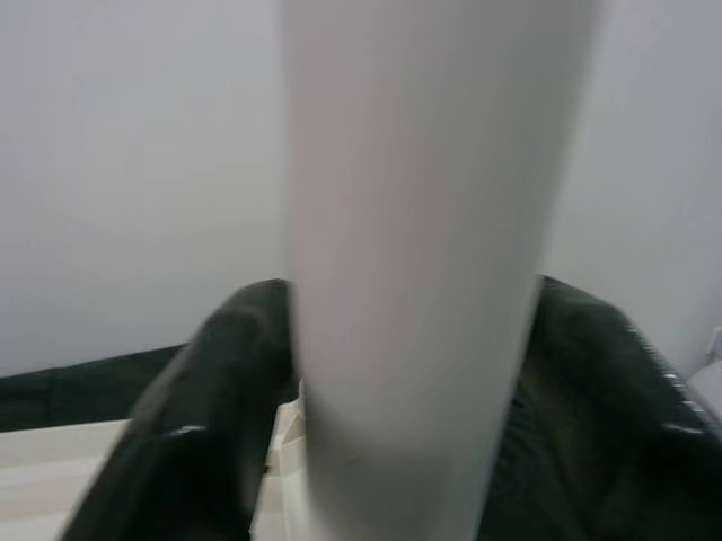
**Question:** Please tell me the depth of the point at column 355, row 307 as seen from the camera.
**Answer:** 60 mm.

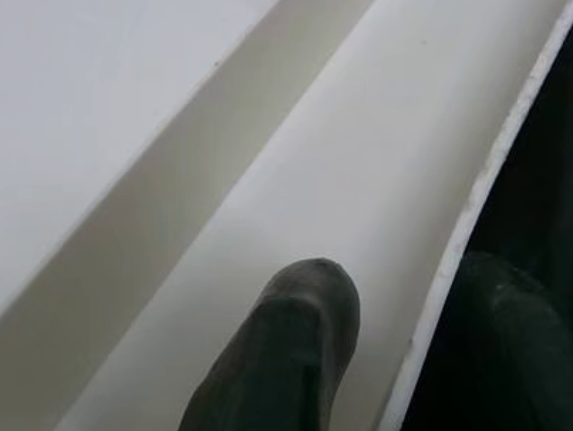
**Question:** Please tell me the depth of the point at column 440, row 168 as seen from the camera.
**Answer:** 144 mm.

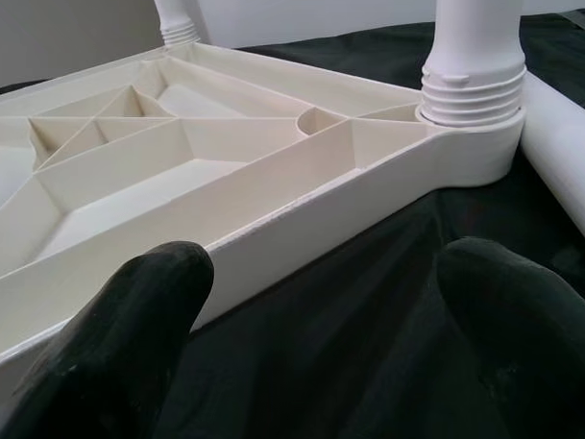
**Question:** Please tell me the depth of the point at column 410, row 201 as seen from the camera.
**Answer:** 184 mm.

